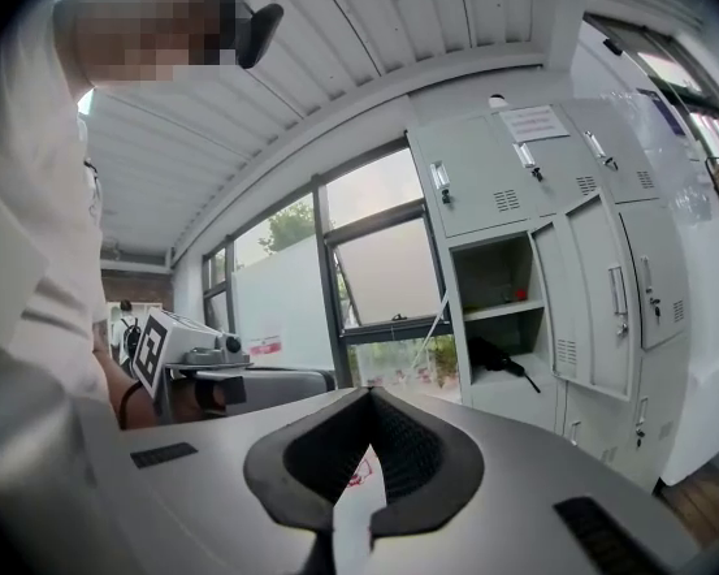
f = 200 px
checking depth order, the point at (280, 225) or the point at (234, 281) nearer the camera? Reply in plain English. The point at (280, 225) is nearer.
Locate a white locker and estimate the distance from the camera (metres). (485, 177), 0.5 meters
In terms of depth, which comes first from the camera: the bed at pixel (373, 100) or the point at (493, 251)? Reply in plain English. I can't find the bed in this picture.
